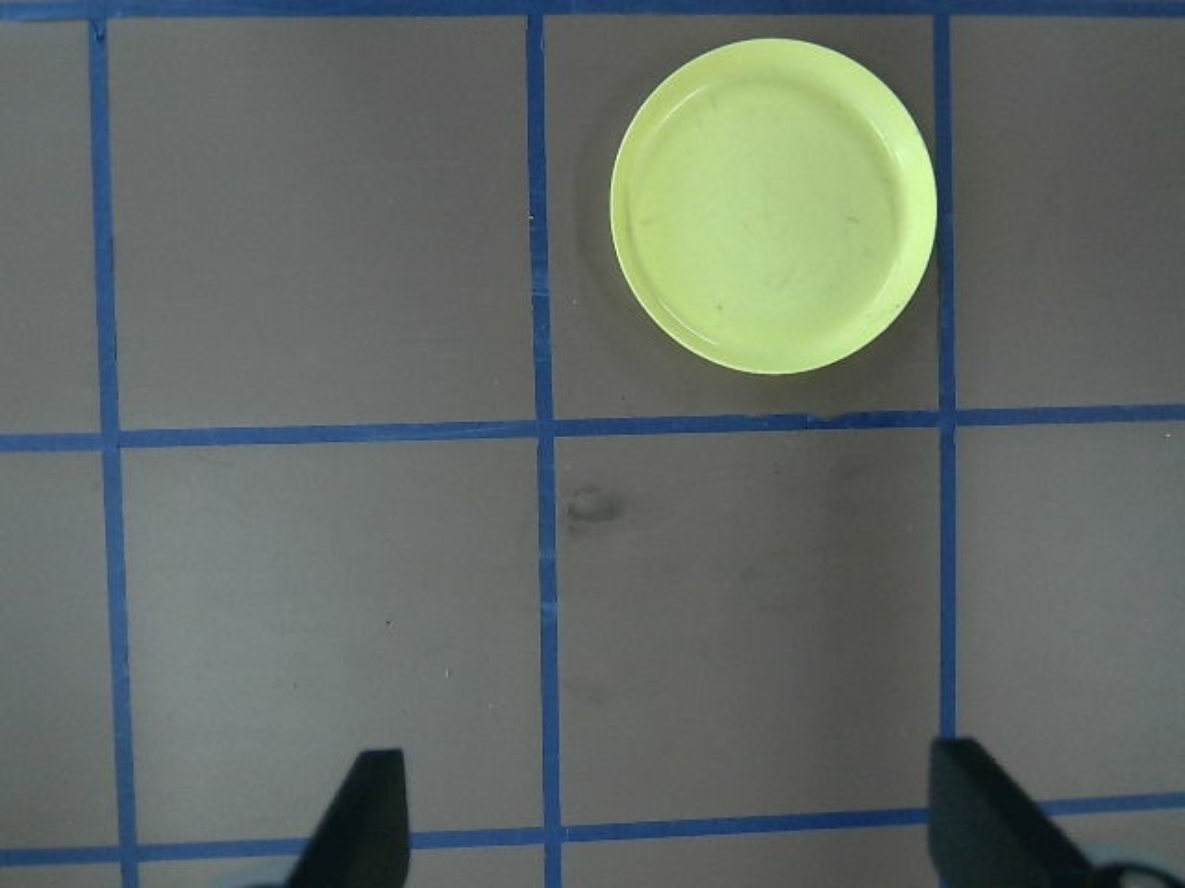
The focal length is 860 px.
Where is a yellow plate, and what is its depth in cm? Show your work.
Pixel: (771, 195)
Edge pixels: (773, 39), (773, 372)
Size in the image = 372 - 39 = 333 px
Actual size ≈ 18.6 cm
Depth = focal length * actual size / size in the image = 860 * 18.6 / 333 = 48.0 cm
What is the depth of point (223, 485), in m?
0.49
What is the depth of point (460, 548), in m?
0.50
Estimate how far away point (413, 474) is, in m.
0.49
